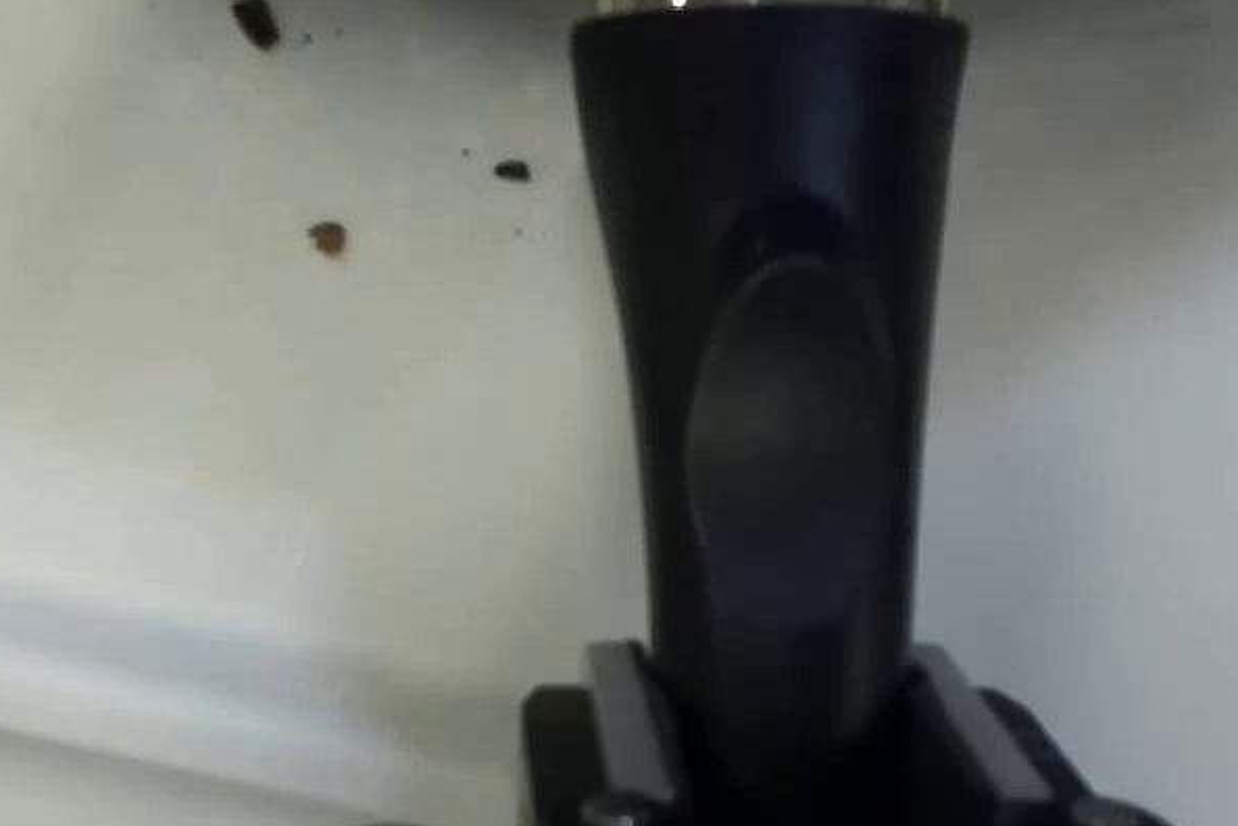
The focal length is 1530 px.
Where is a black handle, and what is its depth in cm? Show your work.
Pixel: (770, 115)
Opposite edges: (770, 7), (770, 785)
Apparent span = 785 - 7 = 778 px
True span ≈ 7.5 cm
Distance = focal length * true span / apparent span = 1530 * 7.5 / 778 = 14.7 cm
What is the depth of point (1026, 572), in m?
0.221
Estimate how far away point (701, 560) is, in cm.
15.3
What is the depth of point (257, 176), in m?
0.223
